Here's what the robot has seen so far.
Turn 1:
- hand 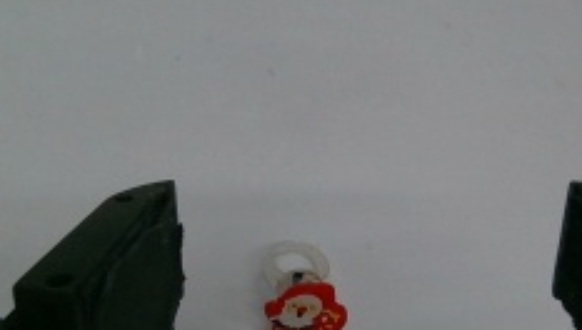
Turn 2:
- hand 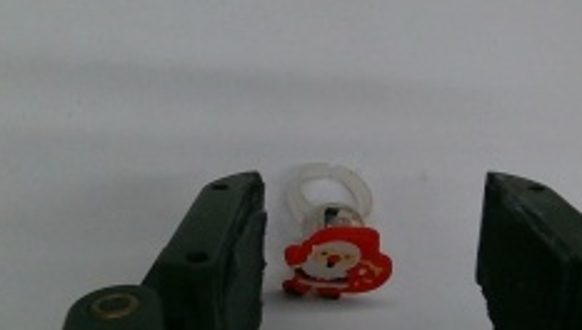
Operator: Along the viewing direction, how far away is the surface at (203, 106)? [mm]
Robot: around 145 mm
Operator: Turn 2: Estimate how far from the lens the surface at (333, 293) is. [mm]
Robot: around 128 mm
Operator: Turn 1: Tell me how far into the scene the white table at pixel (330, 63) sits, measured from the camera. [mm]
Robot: around 239 mm
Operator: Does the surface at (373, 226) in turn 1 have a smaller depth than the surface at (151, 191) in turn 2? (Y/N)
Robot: N
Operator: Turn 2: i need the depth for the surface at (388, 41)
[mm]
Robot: around 167 mm
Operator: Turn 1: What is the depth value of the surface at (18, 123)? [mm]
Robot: around 187 mm
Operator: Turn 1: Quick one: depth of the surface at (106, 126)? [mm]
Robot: around 194 mm
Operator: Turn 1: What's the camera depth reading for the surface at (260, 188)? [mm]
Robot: around 194 mm
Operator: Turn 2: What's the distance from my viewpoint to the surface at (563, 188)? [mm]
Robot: around 159 mm
